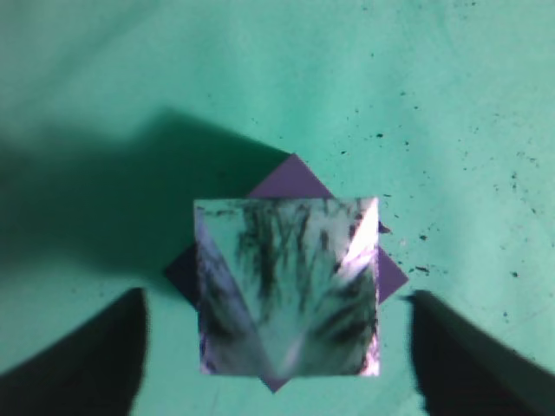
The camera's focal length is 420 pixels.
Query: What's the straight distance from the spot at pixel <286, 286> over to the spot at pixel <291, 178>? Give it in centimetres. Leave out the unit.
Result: 5.1
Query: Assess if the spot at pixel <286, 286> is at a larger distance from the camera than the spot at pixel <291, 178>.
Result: no
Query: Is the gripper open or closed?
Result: Open
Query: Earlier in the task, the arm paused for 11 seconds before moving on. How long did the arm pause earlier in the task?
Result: 11 seconds
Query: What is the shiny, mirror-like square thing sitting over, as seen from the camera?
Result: A purple, diamond-turned square shape
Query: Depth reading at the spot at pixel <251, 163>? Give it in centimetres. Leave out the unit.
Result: 21.1
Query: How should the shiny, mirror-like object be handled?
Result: Hold it gently by opposite sides so its reflective surface isn't scratched.
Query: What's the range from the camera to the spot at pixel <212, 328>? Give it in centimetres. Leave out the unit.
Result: 12.1
